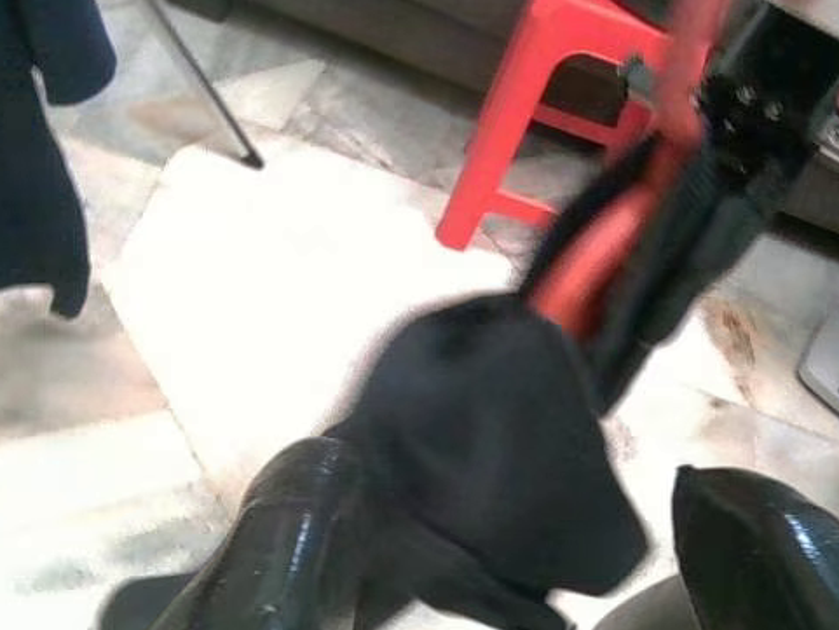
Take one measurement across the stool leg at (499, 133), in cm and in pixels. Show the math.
True size ≈ 6.5 cm
Opposite edges: (478, 124), (518, 141)
Size in the image = sqrt((518 - 478)^2 + (141 - 124)^2) = 43 px
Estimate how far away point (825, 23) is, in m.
0.207
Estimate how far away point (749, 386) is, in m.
1.164
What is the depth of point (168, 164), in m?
1.164
